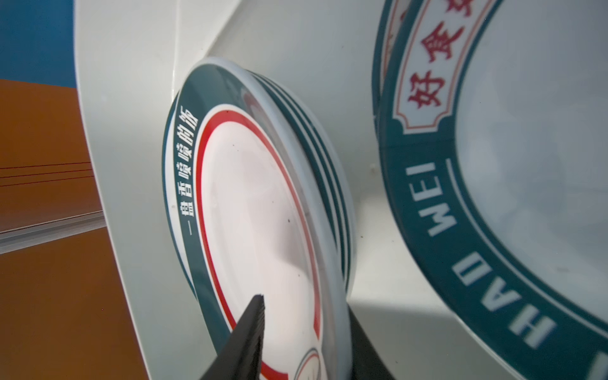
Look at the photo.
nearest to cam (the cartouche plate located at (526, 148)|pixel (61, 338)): the cartouche plate located at (526, 148)
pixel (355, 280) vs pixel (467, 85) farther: pixel (355, 280)
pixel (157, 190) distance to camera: 9 in
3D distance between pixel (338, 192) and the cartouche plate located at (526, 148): 3 in
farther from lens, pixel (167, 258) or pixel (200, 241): pixel (167, 258)
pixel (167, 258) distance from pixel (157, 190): 3 in
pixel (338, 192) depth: 4 in
